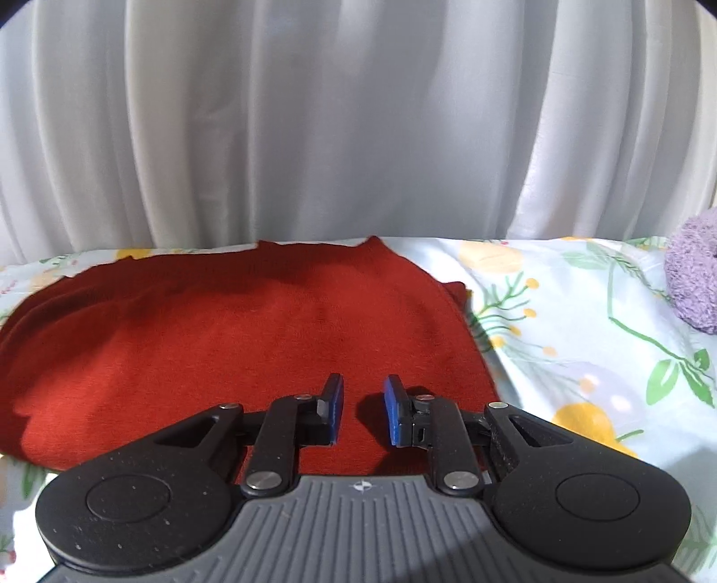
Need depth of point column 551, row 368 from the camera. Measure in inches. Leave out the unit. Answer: 8.3
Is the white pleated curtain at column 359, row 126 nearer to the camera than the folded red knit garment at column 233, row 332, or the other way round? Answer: folded red knit garment
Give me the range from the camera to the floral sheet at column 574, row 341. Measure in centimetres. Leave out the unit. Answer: 23.0
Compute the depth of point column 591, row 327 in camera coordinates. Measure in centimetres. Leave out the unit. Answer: 23.7
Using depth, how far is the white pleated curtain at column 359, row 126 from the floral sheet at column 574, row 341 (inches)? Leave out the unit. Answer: 12.4
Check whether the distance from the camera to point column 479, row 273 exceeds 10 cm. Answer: Yes
